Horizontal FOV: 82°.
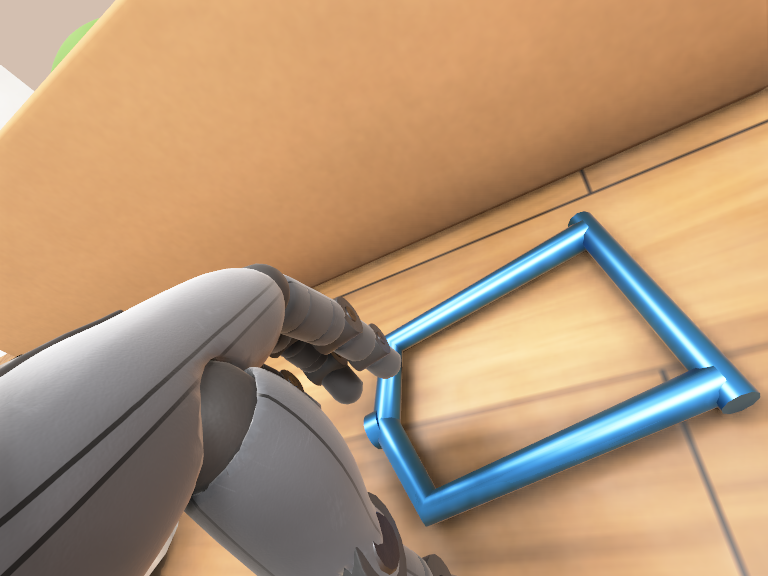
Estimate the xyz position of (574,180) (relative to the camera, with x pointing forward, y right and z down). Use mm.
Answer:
(281, 120, -68)

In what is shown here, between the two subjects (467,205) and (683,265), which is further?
(467,205)

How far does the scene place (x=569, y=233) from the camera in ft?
0.787

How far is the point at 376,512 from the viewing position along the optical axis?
0.103m

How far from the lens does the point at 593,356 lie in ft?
0.692

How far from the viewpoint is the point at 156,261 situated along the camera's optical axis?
1.188ft

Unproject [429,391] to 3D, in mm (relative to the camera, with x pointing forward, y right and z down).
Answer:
(254, 26, 59)

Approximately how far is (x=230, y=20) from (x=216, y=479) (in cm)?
22.5

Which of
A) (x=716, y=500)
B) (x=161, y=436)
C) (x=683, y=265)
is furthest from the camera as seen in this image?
(x=683, y=265)

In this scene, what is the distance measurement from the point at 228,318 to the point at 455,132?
207mm

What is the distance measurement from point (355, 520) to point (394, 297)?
229 millimetres

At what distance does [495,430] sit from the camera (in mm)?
218

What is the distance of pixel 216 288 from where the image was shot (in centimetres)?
10.5

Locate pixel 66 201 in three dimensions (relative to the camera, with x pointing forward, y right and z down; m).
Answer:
(0.317, -0.226, -0.062)

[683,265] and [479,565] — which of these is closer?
[479,565]

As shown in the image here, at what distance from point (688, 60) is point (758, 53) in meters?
0.033

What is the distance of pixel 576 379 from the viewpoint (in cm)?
21.0

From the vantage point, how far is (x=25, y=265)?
37.3 cm

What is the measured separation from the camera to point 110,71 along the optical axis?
0.244 metres

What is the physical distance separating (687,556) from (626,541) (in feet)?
0.062

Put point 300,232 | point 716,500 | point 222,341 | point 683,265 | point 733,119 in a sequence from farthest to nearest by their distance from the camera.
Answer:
1. point 300,232
2. point 733,119
3. point 683,265
4. point 716,500
5. point 222,341

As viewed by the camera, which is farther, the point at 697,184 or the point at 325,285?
the point at 325,285

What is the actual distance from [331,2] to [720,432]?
0.814ft
